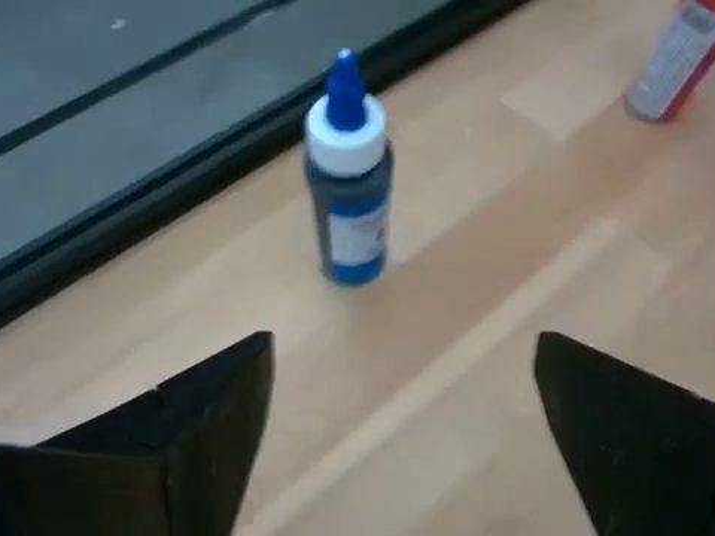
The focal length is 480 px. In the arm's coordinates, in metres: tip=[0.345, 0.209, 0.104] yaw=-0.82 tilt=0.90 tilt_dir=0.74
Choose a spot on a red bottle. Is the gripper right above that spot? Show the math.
Red bottle: pixel (684, 52)
Where the gripper would land: (372, 453)
Error right in the image: about 0.161 m
Error up in the image: about 0.186 m
Image right, in the arm's axes = (cos(yaw), sin(yaw)) = (cos(-0.82), sin(-0.82)) = (0.682, -0.731)
Image up, in the arm's axes = (-sin(yaw), cos(yaw)) = (0.731, 0.682)
Move = error right * image right + error up * image up = 0.161 * (0.682, -0.731) + 0.186 * (0.731, 0.682) = (0.246, 0.009) m
New position = tip + move = (0.345, 0.209) + (0.246, 0.009) = (0.591, 0.218) m
Distance to move = sqrt(0.246^2 + 0.009^2) = 0.246 m
Lined up (within 0.02 m)? 0.246 >= 0.02, so no
